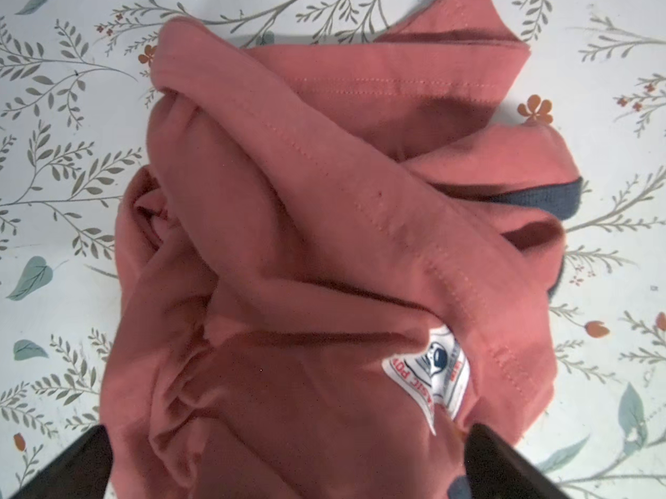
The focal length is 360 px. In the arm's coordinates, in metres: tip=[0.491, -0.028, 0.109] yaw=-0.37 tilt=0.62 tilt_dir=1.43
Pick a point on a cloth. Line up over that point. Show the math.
Cloth: at (316, 236)
Spot straight below the gripper: (295, 417)
Error right in the image ≈ 0.008 m
Error up in the image ≈ 0.056 m
Image right, in the arm's axes = (cos(yaw), sin(yaw)) = (cos(-0.37), sin(-0.37)) = (0.932, -0.362)
Image up, in the arm's axes = (-sin(yaw), cos(yaw)) = (0.362, 0.932)
Move = error right · image right + error up · image up = 0.008 · (0.932, -0.362) + 0.056 · (0.362, 0.932) = (0.028, 0.049) m
Target = tip + move = (0.491, -0.028) + (0.028, 0.049) = (0.519, 0.021) m
Distance to move = √(0.028² + 0.049²) = 0.056 m
Lined up already (within 0.02 m)? 0.056 ≥ 0.02, so no
